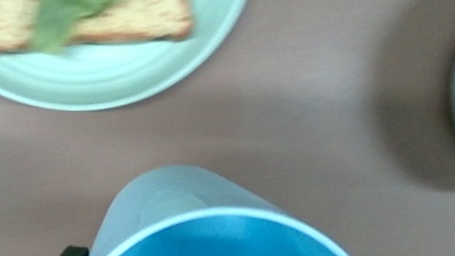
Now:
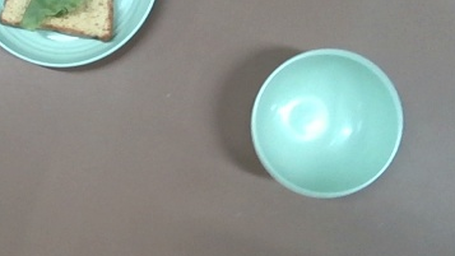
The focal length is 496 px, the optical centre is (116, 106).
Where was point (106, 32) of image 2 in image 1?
[184, 24]
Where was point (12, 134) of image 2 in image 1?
[53, 238]
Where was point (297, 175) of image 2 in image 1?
out of view
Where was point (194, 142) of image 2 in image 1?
[355, 167]
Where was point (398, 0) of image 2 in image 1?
out of view
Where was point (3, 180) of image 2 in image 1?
out of view
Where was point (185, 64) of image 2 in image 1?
[313, 46]
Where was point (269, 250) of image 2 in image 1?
out of view
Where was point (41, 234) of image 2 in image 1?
out of view
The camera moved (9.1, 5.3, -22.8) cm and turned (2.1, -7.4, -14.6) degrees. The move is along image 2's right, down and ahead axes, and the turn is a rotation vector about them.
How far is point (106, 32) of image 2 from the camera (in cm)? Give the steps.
Same point in image 1: (184, 24)
Lens distortion: small
Without the rotation = (184, 24) rotated by (-2.1, 7.4, 14.6) degrees = (267, 69)
Disparity in x = 267 − 106 = 161 px
Pixels from centre = 267 − 116 = 151 px
Depth = (focal length × move right − pixels from centre × move ahead) ÷ disparity = (496 × 9.1 − 151 × (-22.8)) ÷ 161 = (4513.6 − (-3442.8)) ÷ 161 = 7956.4 ÷ 161 = 49.4 cm
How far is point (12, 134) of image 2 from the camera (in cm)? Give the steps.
Same point in image 1: (53, 238)
Lens distortion: small
Without the rotation = (53, 238) rotated by (-2.1, 7.4, 14.6) degrees = (83, 244)
Disparity in y = 244 − 134 = 110 px
Pixels from centre = 244 − 106 = 138 px
Depth = (focal length × move down − pixels from centre × move ahead) ÷ disparity = (496 × 5.3 − 138 × (-22.8)) ÷ 110 = (2628.8 − (-3146.4)) ÷ 110 = 5775.2 ÷ 110 = 52.5 cm
